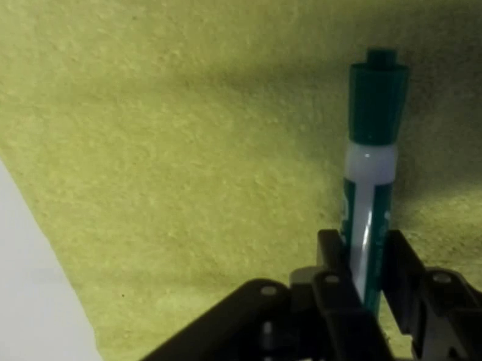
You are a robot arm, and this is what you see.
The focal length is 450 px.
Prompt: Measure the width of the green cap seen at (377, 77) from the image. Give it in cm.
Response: 1.7 centimeters

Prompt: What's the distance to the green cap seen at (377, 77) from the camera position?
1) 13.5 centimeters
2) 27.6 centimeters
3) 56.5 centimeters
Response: 1

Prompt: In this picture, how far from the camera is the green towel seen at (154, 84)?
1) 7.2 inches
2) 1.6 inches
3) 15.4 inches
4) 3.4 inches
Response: 1

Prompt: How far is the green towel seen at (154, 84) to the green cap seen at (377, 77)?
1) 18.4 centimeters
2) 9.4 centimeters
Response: 2

